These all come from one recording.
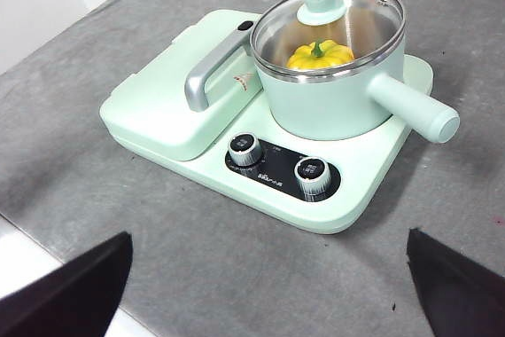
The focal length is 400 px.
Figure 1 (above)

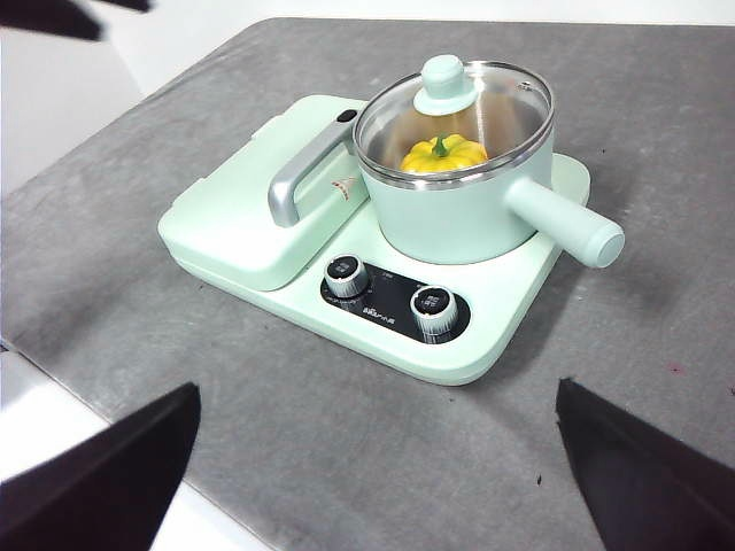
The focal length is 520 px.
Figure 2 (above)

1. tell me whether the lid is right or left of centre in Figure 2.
right
